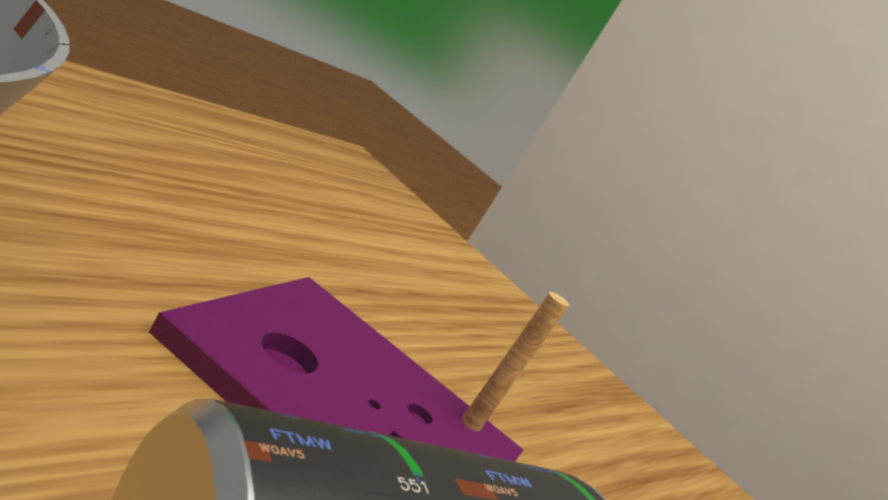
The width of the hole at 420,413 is 12 mm.
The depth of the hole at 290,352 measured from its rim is 8 mm.
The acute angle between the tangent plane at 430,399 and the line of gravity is 90 degrees.
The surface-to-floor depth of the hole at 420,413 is 4 mm.
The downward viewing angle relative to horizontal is 17 degrees.
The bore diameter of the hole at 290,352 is 25 mm.
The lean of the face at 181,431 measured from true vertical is 0 degrees.
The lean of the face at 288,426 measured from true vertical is 72 degrees.
